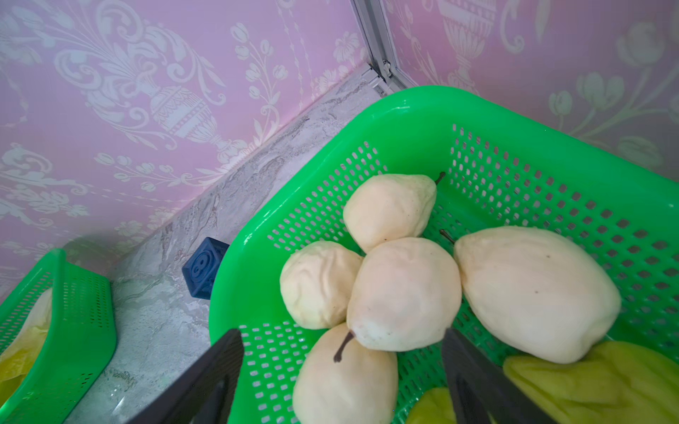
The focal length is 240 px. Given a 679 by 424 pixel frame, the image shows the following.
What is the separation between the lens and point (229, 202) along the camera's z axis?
1.386ft

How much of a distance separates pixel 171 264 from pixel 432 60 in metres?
0.517

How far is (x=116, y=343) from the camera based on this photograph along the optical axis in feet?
1.310

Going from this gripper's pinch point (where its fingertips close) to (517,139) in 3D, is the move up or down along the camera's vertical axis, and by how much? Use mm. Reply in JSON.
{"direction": "up", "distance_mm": 90}

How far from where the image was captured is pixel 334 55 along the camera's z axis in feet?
1.350

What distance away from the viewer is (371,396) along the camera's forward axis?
141 mm

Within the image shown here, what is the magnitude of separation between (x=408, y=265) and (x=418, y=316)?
2.8 cm

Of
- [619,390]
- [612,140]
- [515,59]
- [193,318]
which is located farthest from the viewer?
[193,318]

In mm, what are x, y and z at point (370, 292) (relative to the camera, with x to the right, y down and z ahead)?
(20, 51, 153)

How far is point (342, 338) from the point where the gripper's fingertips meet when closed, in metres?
0.073

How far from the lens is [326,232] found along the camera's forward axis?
255 mm

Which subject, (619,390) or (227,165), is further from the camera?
(227,165)

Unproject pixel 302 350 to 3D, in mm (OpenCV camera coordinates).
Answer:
(-35, 124, 222)

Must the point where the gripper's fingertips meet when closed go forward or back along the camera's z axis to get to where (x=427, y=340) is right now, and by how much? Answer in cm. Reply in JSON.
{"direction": "forward", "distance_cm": 4.9}

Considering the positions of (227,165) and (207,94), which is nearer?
(207,94)

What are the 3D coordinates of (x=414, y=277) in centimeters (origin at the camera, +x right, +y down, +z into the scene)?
(4.7, 4.1, 14.9)

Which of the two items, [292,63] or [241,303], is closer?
[241,303]

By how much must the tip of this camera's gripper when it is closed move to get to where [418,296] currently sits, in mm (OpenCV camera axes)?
(47, -1, 49)

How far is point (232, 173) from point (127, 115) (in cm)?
16.6

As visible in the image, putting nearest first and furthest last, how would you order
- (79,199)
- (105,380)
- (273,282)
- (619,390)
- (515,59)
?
(619,390) → (515,59) → (273,282) → (105,380) → (79,199)

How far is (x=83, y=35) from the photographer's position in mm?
287

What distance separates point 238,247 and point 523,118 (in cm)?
23.7

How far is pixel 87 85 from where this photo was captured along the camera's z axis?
319 millimetres

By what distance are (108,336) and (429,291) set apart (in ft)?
1.720

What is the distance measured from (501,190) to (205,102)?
0.426 m

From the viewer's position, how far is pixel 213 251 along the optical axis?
305 mm

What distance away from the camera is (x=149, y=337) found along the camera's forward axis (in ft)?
1.224
